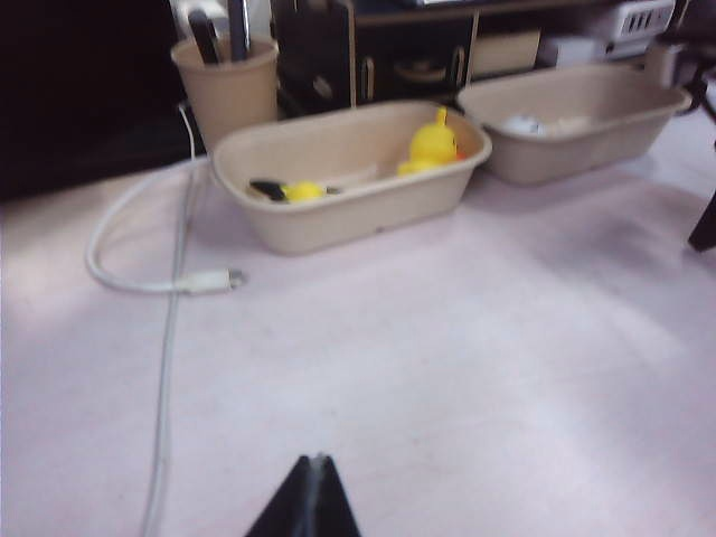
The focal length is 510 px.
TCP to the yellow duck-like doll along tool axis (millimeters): 291
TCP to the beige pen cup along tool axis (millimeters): 301
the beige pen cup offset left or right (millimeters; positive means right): -87
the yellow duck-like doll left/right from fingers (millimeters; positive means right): 53
